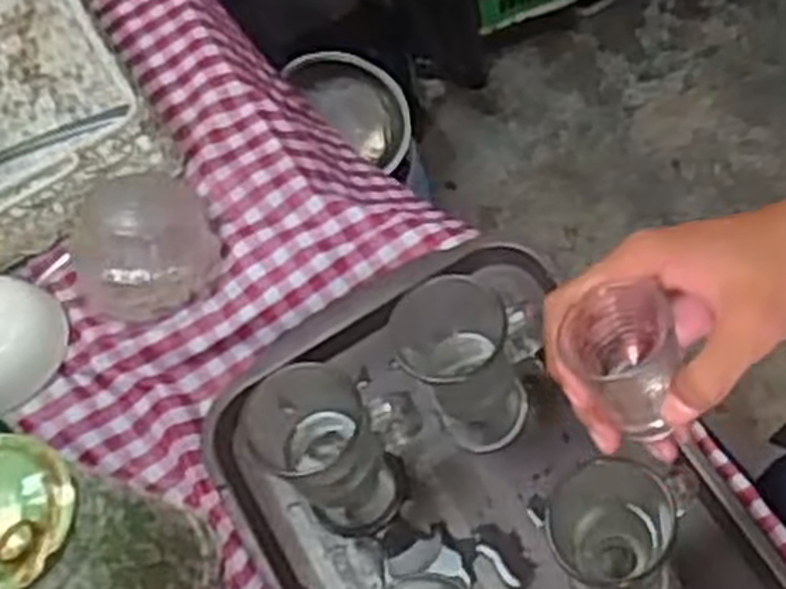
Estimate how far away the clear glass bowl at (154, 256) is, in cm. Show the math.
Opposite edges: (68, 248), (221, 248)
True size ≈ 11.8 cm
Size in pixels = 221 - 68 = 153 px
Focal length ≈ 1040 px
Distance from the camera = focal length * true size / size in pixels = 1040 * 11.8 / 153 = 80.2 cm
